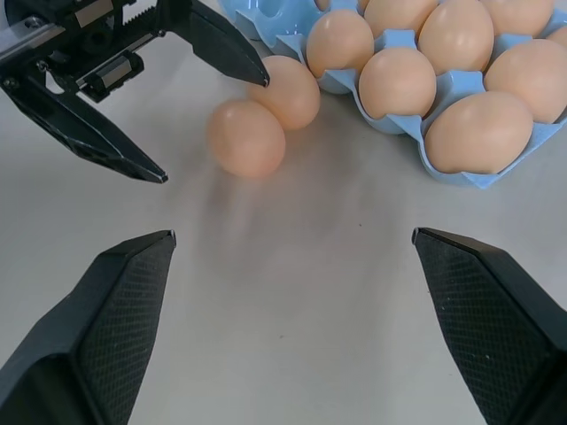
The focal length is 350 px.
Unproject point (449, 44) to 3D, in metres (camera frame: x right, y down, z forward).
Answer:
(0.096, -0.094, 0.194)

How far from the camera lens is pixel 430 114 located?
7.56 inches

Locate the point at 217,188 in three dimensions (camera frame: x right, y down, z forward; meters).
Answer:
(-0.035, -0.014, 0.200)

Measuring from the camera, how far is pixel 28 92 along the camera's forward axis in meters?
0.139

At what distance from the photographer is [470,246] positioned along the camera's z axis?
7.9 cm

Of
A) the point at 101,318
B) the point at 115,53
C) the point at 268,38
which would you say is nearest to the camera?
the point at 101,318

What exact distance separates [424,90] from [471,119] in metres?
0.029

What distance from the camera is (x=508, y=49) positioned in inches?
7.39

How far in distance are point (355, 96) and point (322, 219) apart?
7.1 centimetres

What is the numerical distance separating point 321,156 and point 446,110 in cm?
7.0

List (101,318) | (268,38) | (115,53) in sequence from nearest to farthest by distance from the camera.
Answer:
1. (101,318)
2. (115,53)
3. (268,38)

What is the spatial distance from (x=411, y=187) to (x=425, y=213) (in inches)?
0.68

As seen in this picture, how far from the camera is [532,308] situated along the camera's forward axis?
0.061 meters

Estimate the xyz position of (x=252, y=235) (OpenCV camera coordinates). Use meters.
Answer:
(-0.014, 0.012, 0.183)

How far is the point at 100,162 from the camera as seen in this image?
0.146 metres

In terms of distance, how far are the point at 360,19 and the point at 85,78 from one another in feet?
0.491

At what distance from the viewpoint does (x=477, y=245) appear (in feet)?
0.262

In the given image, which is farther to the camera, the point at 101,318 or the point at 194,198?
the point at 194,198

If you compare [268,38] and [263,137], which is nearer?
[263,137]

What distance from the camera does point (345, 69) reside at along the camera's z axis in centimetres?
19.7

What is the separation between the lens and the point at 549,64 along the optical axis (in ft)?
0.577

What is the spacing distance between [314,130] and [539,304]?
169 millimetres

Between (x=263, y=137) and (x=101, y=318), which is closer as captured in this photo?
(x=101, y=318)
